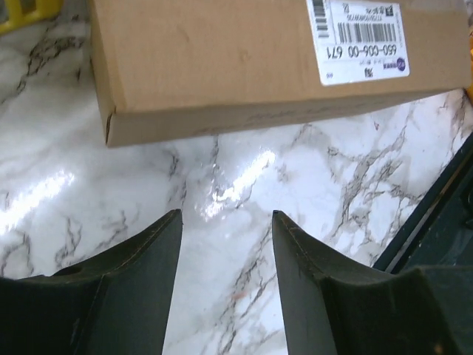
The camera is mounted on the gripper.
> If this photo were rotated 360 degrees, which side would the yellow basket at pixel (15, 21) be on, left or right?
left
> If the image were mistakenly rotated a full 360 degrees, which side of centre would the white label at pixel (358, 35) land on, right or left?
right
